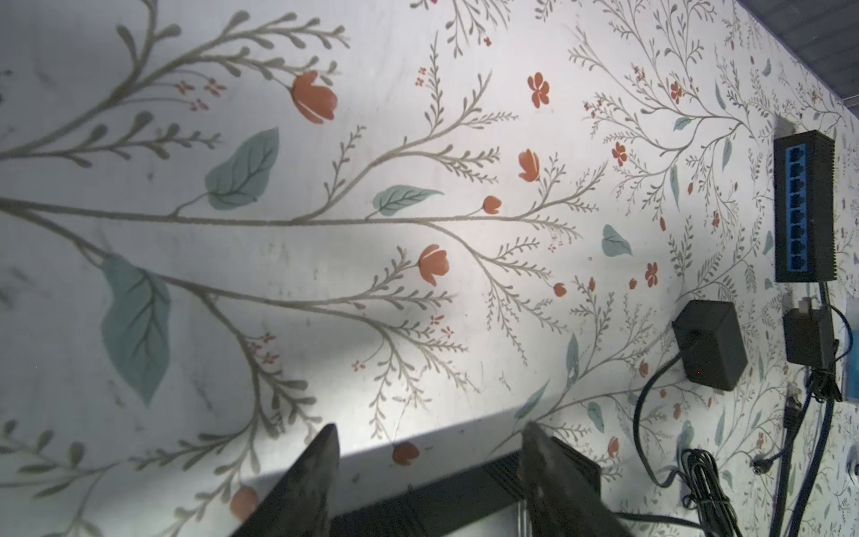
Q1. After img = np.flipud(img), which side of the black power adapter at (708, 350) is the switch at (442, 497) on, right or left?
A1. left

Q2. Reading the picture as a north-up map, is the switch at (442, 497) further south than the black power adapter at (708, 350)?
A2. yes

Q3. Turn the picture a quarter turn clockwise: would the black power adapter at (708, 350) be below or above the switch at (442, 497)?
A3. below

